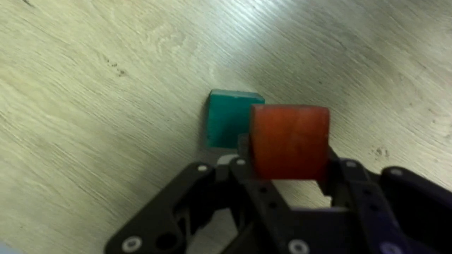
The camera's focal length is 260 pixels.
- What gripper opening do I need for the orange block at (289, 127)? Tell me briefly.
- 40mm wide.
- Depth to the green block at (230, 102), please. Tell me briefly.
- Depth: 223mm.
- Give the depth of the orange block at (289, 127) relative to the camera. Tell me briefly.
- 135mm from the camera.
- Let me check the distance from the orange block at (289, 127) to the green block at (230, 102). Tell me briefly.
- 95mm
